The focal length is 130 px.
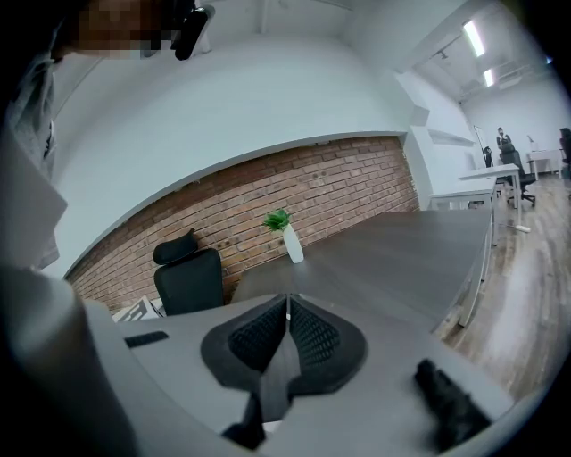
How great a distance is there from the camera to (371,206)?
1026 millimetres

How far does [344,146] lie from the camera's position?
38.12 inches

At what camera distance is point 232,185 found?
858 mm

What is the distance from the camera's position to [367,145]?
1.002 metres

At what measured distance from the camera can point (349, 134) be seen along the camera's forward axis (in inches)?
33.41

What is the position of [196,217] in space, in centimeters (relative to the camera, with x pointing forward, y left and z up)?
(83.2, 62.2, 7.4)

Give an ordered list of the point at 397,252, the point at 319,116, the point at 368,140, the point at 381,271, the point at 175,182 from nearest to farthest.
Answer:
the point at 381,271, the point at 397,252, the point at 175,182, the point at 319,116, the point at 368,140

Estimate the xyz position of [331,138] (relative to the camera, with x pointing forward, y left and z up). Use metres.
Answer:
(0.868, -0.334, 0.664)

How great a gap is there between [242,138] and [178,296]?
1.073 meters

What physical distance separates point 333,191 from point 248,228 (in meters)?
0.673

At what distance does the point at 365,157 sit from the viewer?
39.46 inches

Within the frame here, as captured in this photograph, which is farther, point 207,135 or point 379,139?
point 379,139

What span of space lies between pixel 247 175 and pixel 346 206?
76.8cm

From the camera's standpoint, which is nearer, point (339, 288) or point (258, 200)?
point (339, 288)

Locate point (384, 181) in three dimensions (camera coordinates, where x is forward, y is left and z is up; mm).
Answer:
(1043, -905, 427)

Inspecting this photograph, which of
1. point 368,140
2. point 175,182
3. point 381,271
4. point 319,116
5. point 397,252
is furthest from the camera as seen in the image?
point 368,140

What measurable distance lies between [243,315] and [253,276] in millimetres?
707

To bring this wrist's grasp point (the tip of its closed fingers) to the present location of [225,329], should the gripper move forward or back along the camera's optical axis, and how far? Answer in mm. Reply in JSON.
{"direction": "back", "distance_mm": 50}

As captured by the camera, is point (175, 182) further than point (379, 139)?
No

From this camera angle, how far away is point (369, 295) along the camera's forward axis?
0.295 m

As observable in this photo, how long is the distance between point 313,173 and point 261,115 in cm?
53.8

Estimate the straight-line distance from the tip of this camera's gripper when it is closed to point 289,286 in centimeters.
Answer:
43.0

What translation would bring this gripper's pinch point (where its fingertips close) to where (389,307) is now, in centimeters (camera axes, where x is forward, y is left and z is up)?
(12.4, -23.6, -12.4)

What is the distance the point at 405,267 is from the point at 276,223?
0.557 metres

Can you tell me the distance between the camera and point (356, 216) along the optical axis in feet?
3.296

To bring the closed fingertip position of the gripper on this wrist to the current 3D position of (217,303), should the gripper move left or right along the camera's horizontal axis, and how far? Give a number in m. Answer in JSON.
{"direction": "left", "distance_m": 0.394}

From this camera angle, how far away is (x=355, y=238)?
0.718m
